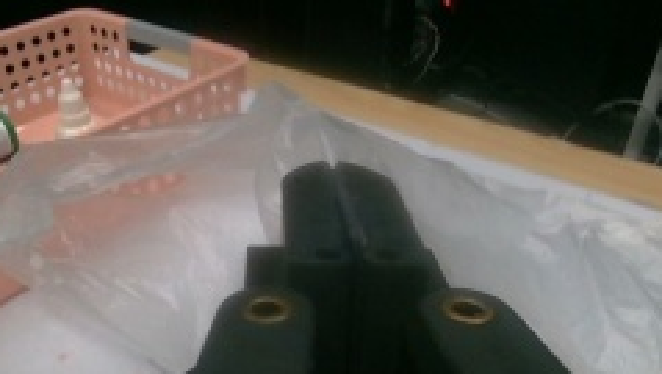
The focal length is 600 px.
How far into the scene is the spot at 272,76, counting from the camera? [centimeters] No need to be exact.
Looks like 64 cm.
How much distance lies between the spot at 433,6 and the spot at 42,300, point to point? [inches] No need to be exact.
About 73 in apart.
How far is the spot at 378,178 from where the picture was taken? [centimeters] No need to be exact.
Somewhere near 12 cm.
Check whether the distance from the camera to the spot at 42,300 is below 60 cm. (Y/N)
Y.
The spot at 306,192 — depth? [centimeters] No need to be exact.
About 11 cm.
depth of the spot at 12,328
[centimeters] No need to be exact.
31 cm, roughly.
